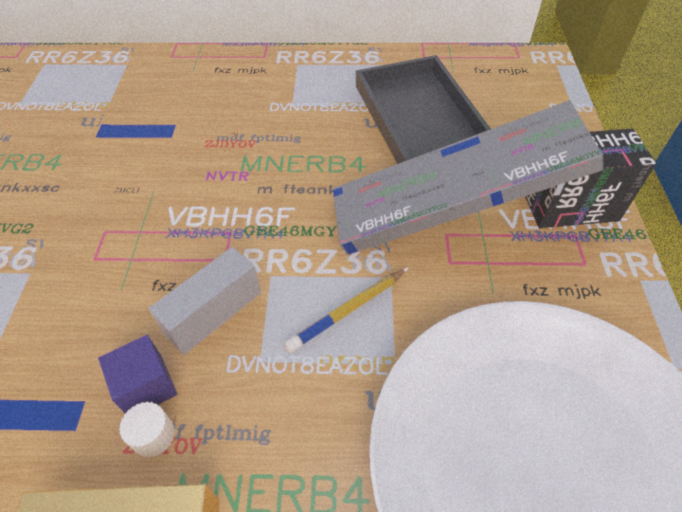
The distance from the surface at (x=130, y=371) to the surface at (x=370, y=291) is 17.2 centimeters.
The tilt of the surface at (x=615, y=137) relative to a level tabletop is 0°.
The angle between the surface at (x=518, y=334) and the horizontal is 31°.
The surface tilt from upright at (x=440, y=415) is 90°.
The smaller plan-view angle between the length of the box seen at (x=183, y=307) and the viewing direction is 45°.
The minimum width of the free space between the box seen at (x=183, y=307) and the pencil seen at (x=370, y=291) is 4.5 centimeters.
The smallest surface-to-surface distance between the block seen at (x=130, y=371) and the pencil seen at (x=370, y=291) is 7.7 centimeters.
